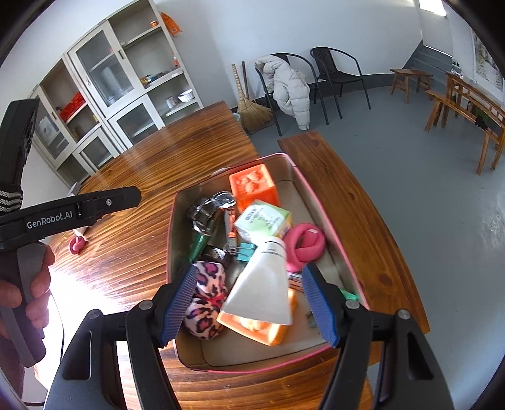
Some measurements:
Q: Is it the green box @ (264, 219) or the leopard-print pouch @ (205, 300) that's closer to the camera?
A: leopard-print pouch
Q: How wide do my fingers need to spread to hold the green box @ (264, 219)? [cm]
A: 5.8
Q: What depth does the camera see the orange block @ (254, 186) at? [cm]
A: 24.6
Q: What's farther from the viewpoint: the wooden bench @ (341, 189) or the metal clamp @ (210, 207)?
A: wooden bench
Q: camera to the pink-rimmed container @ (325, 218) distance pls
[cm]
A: 18.5
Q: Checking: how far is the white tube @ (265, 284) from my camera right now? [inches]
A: 5.5
